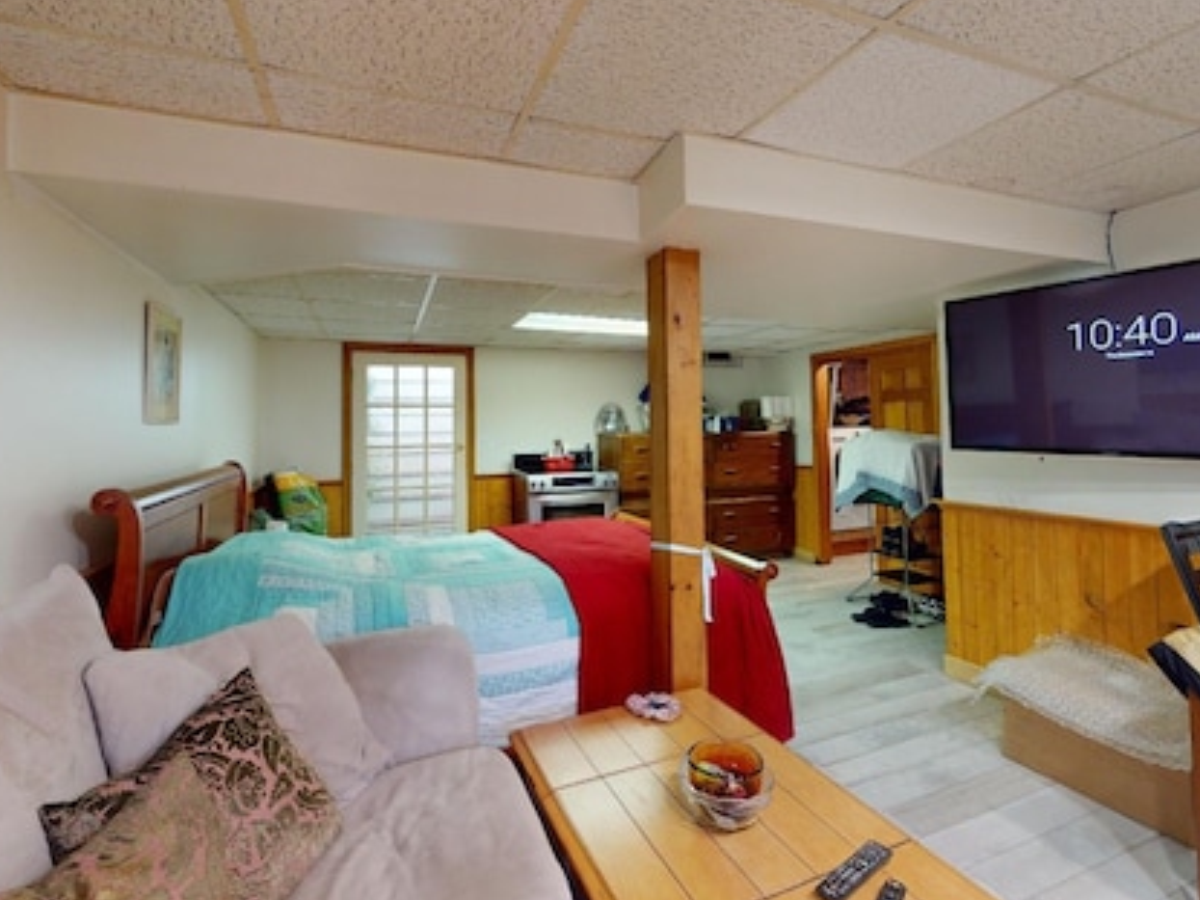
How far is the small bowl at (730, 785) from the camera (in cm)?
134.7
